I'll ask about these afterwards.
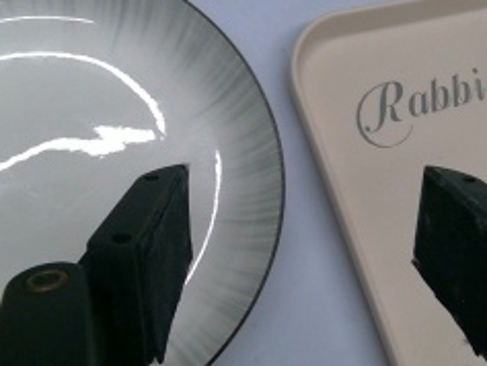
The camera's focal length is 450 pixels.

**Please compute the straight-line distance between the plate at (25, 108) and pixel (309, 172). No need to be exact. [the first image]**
Close to 121 mm.

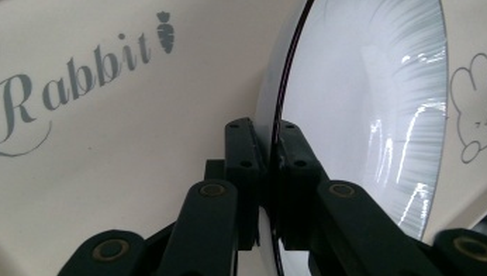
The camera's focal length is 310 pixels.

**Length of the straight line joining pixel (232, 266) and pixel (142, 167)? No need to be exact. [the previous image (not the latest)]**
Straight line: 56 mm.

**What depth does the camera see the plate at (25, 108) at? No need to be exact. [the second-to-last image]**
I'd say 188 mm.

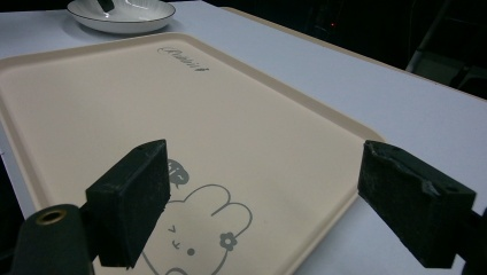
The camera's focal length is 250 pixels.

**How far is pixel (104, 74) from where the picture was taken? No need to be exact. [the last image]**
Maybe 306 mm.

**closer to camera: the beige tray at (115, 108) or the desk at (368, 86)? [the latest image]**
Closer: the beige tray

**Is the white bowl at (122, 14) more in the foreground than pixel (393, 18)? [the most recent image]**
Yep

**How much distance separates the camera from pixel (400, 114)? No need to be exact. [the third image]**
Roughly 314 mm.

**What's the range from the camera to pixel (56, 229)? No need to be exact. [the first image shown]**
That's 178 mm.

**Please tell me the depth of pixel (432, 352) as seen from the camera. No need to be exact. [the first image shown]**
Close to 184 mm.

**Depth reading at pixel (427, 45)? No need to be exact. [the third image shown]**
I'd say 1400 mm.

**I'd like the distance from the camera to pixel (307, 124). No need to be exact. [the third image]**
Maybe 269 mm.

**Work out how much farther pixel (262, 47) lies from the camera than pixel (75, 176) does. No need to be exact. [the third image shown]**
Approximately 267 mm.

